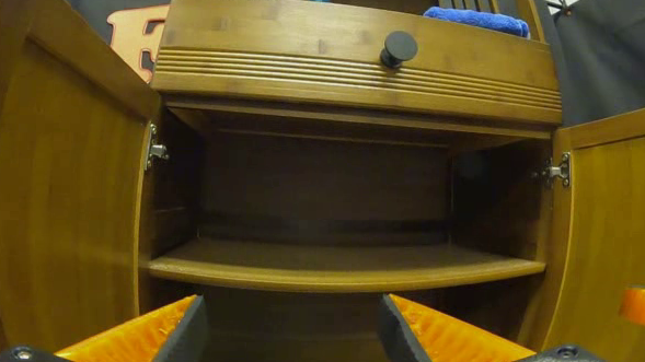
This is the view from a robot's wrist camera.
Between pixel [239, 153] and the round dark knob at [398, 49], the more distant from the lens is pixel [239, 153].
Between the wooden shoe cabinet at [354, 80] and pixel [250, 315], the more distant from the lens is pixel [250, 315].
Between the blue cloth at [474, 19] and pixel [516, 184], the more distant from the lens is pixel [516, 184].
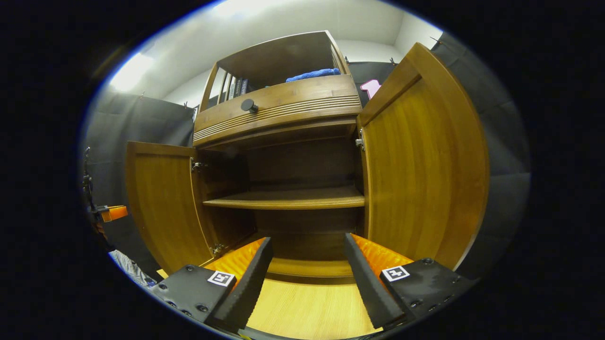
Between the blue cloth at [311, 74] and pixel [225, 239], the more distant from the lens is pixel [225, 239].
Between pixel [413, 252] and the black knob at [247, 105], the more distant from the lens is the black knob at [247, 105].
